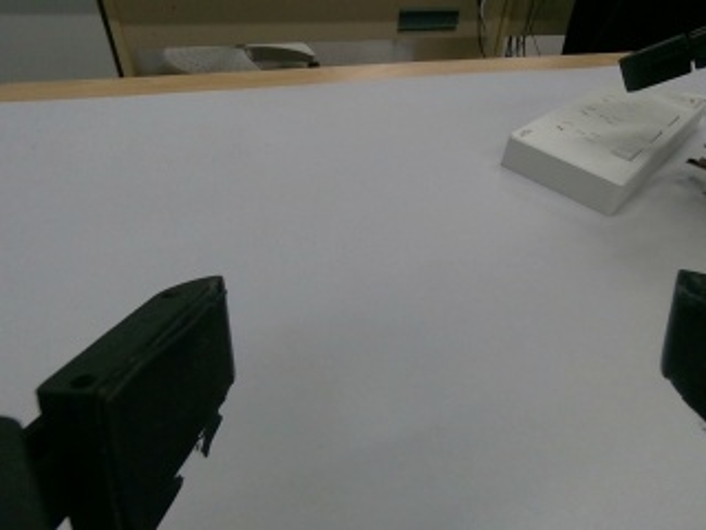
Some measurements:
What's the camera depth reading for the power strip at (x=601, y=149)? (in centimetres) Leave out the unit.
32.3
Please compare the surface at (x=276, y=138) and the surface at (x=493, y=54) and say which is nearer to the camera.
surface at (x=276, y=138)
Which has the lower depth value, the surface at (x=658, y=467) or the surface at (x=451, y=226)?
surface at (x=658, y=467)
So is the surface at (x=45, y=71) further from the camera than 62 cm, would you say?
Yes
